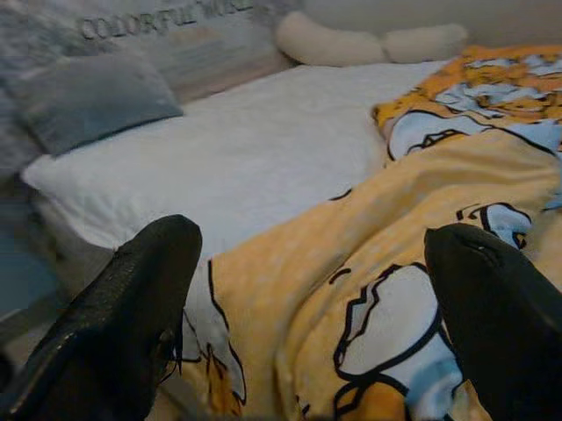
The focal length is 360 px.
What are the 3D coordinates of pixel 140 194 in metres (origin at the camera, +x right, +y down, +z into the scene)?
(-0.264, -0.030, 0.658)

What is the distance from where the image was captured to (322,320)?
332 millimetres

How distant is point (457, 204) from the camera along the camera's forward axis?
35.1 cm

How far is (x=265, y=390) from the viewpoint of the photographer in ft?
1.161

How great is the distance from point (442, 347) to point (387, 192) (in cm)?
18.3

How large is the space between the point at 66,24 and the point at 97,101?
0.256 meters

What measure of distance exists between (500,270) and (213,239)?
448 mm

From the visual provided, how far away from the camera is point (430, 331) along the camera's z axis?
10.05 inches

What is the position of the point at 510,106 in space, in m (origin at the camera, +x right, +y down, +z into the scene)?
(0.427, -0.196, 0.670)

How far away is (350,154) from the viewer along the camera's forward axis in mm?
635

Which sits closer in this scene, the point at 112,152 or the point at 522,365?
the point at 522,365

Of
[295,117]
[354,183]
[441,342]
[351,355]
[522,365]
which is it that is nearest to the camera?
[522,365]

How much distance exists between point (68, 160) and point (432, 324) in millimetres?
908

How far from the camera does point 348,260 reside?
357 millimetres

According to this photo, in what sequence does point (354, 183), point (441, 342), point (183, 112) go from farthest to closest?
point (183, 112), point (354, 183), point (441, 342)

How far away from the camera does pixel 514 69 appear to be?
0.888m

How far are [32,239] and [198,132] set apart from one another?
1.981 ft

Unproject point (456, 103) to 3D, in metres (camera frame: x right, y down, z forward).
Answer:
(0.353, -0.220, 0.731)

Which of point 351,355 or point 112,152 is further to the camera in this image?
point 112,152

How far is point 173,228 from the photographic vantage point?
9.1 centimetres

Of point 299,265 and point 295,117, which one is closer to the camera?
point 299,265

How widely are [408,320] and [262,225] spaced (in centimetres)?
25.8

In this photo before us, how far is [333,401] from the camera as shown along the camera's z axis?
28.8cm
